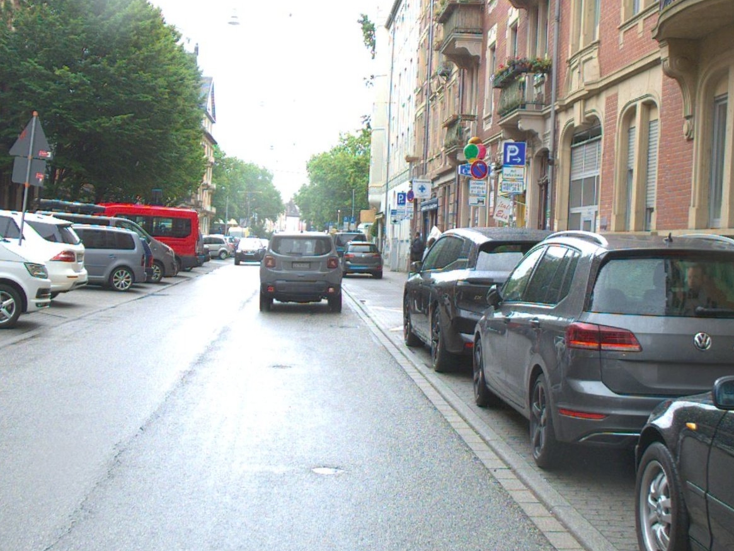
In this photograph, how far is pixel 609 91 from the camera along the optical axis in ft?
63.5

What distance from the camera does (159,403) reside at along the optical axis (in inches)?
371

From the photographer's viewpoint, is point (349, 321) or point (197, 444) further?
point (349, 321)

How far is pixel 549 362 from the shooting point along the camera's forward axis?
6754mm

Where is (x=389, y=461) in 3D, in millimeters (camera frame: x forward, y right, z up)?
(7074, 153, -1220)

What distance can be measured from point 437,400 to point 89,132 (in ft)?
106

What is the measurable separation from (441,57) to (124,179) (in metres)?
15.0

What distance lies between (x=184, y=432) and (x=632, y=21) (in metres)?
12.9

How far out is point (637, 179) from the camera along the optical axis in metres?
17.6

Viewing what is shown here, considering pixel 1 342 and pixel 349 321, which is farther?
pixel 349 321

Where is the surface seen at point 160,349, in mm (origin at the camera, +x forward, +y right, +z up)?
(13716, -2793, -955)

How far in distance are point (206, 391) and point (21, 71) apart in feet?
109

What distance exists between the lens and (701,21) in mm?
13701

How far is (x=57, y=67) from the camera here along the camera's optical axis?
4175 centimetres

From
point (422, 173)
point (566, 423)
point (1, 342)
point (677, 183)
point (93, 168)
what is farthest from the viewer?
point (422, 173)

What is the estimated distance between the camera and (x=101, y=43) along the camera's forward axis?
129 feet

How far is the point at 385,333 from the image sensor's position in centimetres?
1702

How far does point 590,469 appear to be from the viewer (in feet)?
21.9

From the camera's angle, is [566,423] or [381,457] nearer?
[566,423]

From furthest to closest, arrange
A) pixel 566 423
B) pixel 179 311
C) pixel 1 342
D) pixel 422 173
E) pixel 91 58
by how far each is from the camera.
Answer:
1. pixel 422 173
2. pixel 91 58
3. pixel 179 311
4. pixel 1 342
5. pixel 566 423

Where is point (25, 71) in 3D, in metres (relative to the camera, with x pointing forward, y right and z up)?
(39.91, -13.68, 7.77)

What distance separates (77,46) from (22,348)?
2967 cm

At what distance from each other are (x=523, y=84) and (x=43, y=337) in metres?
15.8
